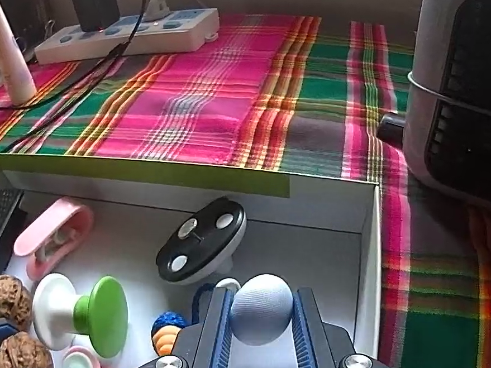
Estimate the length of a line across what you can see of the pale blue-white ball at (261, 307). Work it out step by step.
Real span ≈ 2.5 cm
Edge pixels: (254, 345), (269, 274)
Span in pixels = sqrt((269 - 254)^2 + (345 - 274)^2) = 73 px
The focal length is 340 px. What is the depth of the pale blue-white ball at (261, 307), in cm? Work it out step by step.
Depth = focal length * real span / span in pixels = 340 * 2.5 / 73 = 11.6 cm
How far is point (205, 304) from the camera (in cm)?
13.5
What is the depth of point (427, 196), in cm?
17.5
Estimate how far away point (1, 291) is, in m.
0.124
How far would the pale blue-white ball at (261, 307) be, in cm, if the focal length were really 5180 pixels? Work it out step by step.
Depth = focal length * real span / span in pixels = 5180 * 2.5 / 73 = 177.4 cm
